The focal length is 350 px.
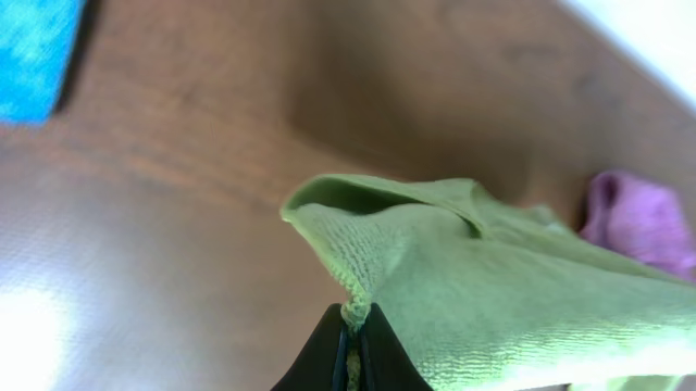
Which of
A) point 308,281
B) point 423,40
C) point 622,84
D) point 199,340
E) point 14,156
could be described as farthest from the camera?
point 622,84

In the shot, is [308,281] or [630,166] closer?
[308,281]

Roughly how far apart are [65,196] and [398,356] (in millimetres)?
264

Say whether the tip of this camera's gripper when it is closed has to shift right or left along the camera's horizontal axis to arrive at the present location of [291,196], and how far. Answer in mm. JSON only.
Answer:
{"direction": "left", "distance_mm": 48}

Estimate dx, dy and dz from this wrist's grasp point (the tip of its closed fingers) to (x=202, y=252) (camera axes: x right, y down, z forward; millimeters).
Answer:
(-115, 10, 180)

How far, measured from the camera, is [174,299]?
0.268 meters

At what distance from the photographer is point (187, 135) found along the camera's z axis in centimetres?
26.5

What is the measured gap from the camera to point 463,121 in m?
0.384

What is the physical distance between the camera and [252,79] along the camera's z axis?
0.931 feet

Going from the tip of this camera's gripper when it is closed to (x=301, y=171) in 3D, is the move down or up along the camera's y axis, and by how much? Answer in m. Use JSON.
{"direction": "up", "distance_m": 0.056}

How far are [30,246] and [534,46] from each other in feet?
1.718

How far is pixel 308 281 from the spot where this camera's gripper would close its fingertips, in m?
0.227

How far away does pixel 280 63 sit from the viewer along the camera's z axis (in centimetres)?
29.2

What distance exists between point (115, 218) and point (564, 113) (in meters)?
0.512

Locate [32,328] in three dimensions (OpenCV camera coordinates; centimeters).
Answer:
(-21.0, 8.7, 23.0)

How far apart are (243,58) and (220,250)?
6.07 inches

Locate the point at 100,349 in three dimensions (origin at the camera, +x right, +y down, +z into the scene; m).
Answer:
(-0.178, 0.109, 0.248)

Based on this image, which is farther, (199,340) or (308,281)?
(308,281)

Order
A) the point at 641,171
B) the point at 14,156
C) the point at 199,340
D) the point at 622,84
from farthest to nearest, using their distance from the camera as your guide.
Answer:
the point at 641,171 → the point at 622,84 → the point at 199,340 → the point at 14,156

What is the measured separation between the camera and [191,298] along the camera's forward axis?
0.273 meters

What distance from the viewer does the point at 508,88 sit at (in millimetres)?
411

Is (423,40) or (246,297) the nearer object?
(246,297)

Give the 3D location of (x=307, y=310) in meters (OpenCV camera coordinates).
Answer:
(-0.039, 0.102, 0.316)

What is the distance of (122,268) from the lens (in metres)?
0.251

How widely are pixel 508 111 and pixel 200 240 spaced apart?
35.9 centimetres

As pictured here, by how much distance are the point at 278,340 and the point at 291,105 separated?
0.665 ft

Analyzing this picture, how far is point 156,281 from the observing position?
261 millimetres
